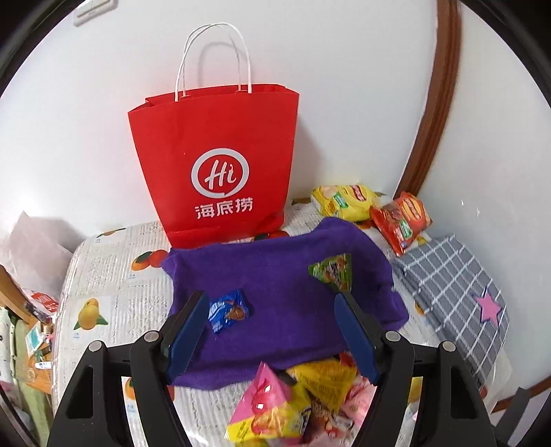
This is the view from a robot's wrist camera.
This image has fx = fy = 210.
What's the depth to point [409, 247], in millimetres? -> 405 mm
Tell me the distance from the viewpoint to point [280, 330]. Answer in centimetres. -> 28.1 cm
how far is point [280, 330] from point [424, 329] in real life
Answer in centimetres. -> 25.6 cm
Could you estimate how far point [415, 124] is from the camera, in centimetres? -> 44.8 cm
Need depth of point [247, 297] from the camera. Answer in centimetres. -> 31.7 cm
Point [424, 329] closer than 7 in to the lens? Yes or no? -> No
